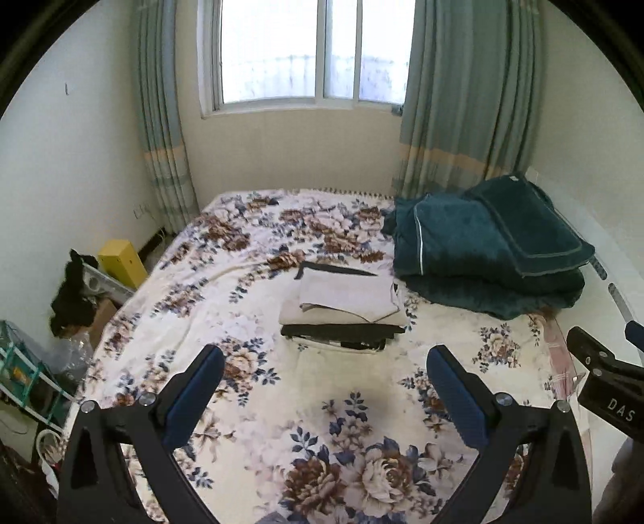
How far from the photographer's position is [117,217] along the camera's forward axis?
1406mm

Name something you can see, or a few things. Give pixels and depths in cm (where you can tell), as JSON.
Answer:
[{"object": "window", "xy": [310, 52]}, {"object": "floral bed", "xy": [249, 386], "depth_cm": 56.1}, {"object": "folded black garment", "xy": [342, 333], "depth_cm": 60.2}, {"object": "rack", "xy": [27, 378]}, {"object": "bulky dark green blanket", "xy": [490, 262], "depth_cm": 66.9}, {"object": "folded beige garment", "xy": [345, 300], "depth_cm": 59.4}]

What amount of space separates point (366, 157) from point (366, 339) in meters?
1.230

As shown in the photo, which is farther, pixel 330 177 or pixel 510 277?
pixel 330 177

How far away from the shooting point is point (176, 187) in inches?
64.54

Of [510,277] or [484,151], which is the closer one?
[510,277]

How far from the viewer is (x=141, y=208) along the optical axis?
64.54 inches

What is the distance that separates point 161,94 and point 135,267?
4.163ft

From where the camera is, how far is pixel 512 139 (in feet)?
3.359

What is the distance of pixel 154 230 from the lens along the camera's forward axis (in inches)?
73.19

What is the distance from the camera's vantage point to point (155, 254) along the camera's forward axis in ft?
6.028

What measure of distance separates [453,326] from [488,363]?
0.577 ft

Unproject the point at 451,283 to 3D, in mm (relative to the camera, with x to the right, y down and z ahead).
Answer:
(435, 30, 771)

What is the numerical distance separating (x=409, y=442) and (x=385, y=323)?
310 millimetres

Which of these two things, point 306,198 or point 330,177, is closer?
point 306,198

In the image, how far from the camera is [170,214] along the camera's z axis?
5.895 feet

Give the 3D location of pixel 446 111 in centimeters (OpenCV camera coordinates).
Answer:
(70.4, -94.6, 107.1)

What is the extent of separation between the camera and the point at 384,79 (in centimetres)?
118.1
